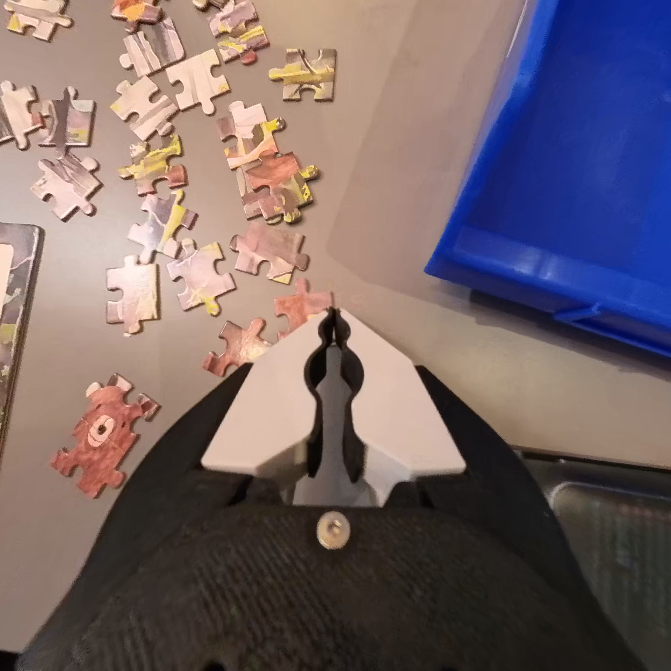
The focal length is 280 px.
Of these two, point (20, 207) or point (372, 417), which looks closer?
point (372, 417)

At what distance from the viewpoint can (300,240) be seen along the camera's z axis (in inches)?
6.50

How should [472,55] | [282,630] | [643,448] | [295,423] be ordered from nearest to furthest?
[282,630]
[295,423]
[643,448]
[472,55]

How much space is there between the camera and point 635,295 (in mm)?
104

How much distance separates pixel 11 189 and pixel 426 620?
29.3cm

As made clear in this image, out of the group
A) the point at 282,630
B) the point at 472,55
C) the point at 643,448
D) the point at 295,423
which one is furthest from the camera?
the point at 472,55

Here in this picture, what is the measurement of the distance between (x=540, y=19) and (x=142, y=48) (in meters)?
0.240

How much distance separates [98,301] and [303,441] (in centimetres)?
17.4

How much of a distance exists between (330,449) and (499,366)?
103mm

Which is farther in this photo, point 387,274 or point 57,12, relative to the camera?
point 57,12

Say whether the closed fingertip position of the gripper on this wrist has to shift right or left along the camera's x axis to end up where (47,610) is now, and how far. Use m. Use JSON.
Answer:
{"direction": "left", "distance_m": 0.157}

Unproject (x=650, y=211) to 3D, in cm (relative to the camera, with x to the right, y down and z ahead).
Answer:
(17.3, -6.8, 15.4)

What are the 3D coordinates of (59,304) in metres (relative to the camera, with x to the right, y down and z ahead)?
(-0.167, -0.019, 0.170)

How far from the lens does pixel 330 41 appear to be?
0.177m

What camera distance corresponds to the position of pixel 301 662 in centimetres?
3.7

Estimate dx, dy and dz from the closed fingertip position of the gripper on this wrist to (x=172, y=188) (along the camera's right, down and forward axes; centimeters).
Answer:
(-10.1, -7.6, 2.1)

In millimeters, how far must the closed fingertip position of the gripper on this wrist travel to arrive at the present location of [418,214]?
75

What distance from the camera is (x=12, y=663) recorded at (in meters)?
0.156

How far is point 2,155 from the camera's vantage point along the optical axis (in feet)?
0.599

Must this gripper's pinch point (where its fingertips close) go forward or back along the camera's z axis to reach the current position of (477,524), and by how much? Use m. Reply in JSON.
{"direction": "back", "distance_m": 0.098}

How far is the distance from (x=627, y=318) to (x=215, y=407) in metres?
0.149

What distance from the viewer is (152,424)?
160 millimetres

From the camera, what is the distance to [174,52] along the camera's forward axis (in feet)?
0.594

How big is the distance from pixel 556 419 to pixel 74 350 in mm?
274

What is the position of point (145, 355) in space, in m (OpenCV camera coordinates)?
(-0.111, 0.012, 0.165)

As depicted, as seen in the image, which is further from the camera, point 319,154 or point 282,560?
point 319,154

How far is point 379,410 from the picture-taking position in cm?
7.8
